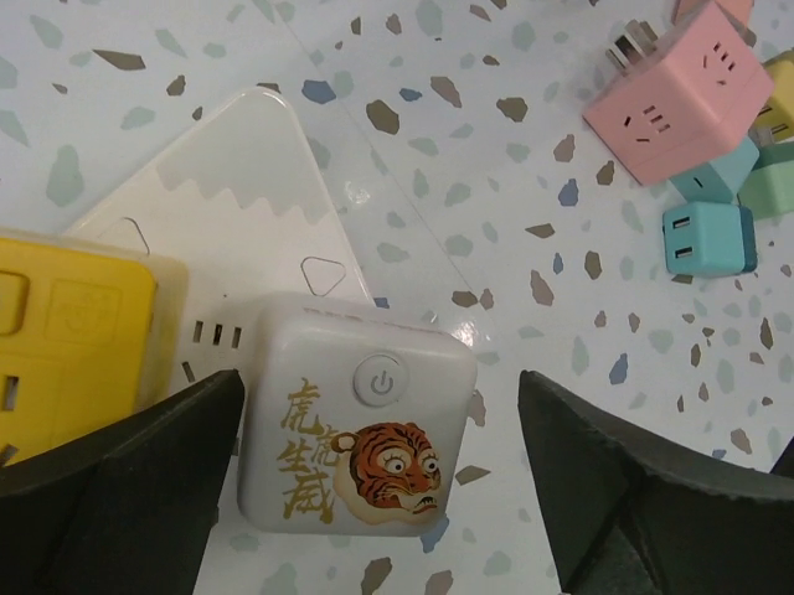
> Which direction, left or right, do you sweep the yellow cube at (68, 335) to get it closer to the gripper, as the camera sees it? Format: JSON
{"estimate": "right"}
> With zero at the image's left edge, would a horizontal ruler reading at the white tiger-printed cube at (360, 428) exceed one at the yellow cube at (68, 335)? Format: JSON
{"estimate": "yes"}
